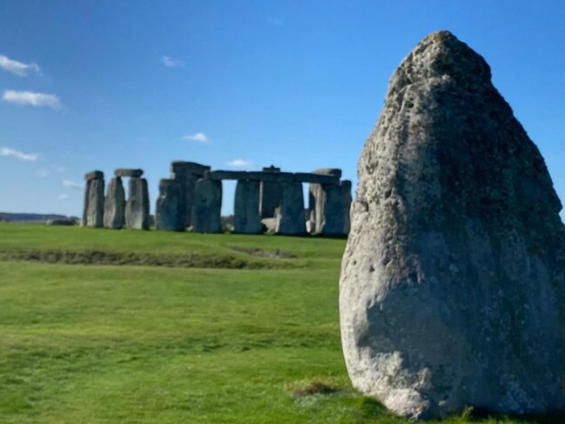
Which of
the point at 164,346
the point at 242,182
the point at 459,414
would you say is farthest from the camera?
the point at 242,182

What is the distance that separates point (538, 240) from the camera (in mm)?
9890

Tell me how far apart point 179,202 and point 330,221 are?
31.2 ft

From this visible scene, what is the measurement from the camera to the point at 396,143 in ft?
33.9

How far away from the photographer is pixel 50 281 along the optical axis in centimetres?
2666

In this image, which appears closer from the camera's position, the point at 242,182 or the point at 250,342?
the point at 250,342

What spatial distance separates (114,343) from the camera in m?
15.8

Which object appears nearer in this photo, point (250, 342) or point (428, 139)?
point (428, 139)

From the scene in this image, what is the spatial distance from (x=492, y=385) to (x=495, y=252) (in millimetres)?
1551

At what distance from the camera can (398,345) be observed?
9863mm

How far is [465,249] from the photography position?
9.75m

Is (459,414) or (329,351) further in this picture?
(329,351)

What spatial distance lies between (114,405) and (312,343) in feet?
22.3

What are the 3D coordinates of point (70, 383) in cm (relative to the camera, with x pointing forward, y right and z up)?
(1264, -326, -263)

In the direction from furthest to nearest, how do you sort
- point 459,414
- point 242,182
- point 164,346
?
1. point 242,182
2. point 164,346
3. point 459,414

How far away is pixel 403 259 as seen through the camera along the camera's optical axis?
32.2ft

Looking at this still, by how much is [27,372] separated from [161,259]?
20.2 m

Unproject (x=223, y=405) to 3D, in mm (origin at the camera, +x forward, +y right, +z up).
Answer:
(11143, -796, -2622)

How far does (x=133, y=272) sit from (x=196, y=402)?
58.1ft

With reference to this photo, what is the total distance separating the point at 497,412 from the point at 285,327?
9.72 meters

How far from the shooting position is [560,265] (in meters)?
9.88

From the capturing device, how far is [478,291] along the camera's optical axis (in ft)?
31.6

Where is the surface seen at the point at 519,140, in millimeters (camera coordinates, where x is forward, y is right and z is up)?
(10320, 2973, 901)
